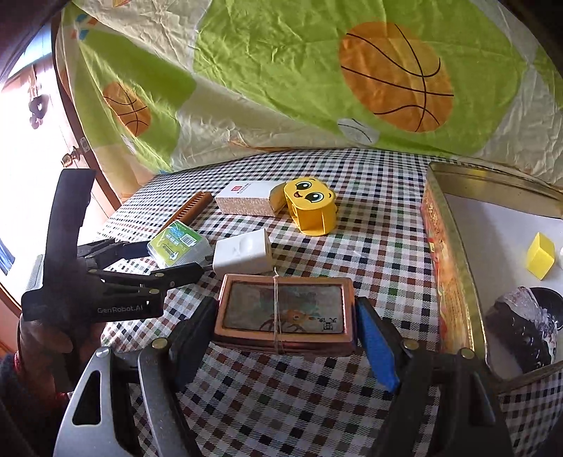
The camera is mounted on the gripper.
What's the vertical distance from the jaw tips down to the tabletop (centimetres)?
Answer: 2.5
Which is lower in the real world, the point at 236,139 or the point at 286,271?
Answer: point at 286,271
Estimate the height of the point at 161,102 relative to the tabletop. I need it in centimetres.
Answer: 17.3
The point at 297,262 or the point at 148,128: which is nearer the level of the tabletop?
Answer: point at 297,262
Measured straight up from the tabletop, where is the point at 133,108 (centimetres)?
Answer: 19.7
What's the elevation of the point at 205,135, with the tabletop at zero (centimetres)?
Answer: 7.2
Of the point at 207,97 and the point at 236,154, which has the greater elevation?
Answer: point at 207,97
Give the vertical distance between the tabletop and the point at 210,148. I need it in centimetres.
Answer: 4.3
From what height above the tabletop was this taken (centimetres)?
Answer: 13.9
